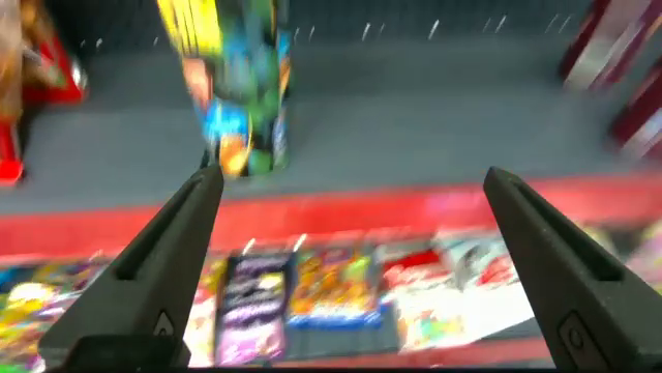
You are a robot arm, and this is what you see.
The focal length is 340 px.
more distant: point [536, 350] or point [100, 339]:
Point [536, 350].
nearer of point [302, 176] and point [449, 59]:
Point [302, 176].
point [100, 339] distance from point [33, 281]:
0.832 meters.
